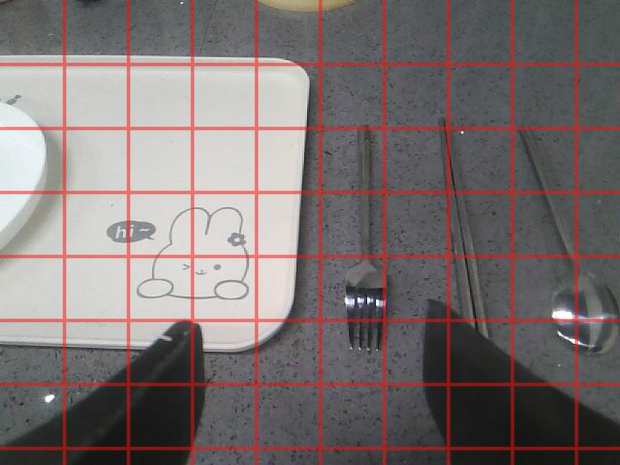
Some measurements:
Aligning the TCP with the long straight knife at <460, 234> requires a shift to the right.
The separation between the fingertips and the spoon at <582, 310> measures 22.1 cm.
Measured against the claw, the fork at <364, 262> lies right.
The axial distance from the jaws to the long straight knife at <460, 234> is 18.9 cm.
